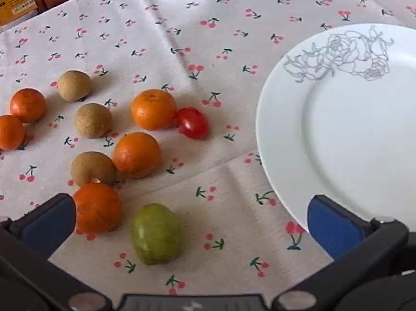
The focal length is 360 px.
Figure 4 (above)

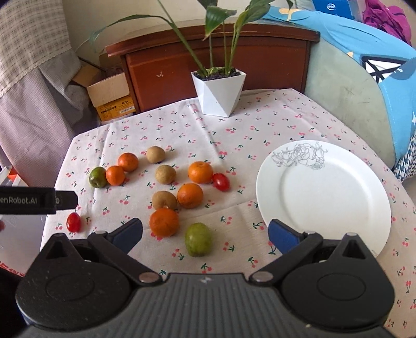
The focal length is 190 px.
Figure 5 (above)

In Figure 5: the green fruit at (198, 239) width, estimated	29 mm
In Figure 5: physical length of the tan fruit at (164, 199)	30 mm
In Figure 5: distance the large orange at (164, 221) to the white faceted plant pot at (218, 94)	246 mm
